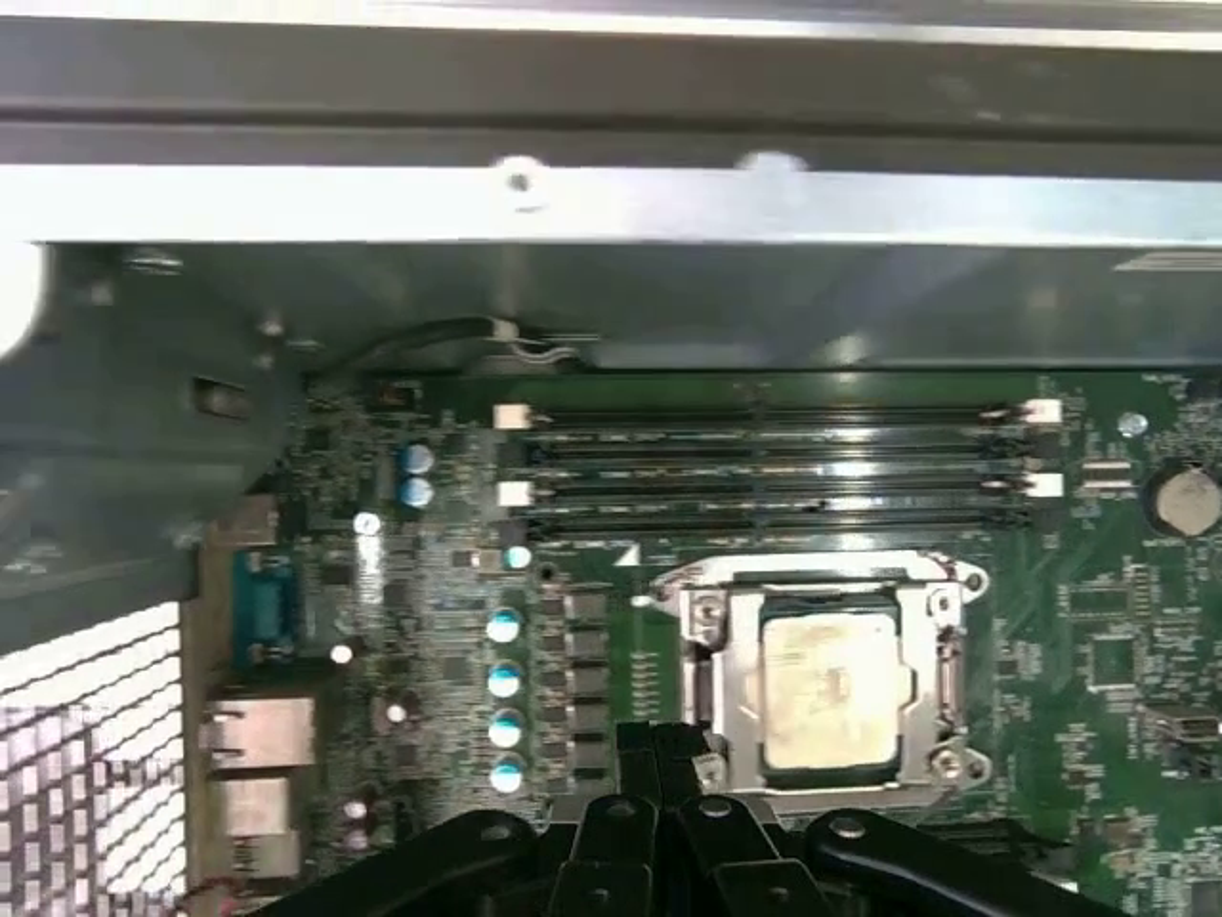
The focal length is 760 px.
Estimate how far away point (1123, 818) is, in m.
0.228
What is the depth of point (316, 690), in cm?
18.8
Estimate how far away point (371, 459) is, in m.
0.212
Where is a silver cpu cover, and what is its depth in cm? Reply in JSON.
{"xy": [837, 688], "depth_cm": 21.3}
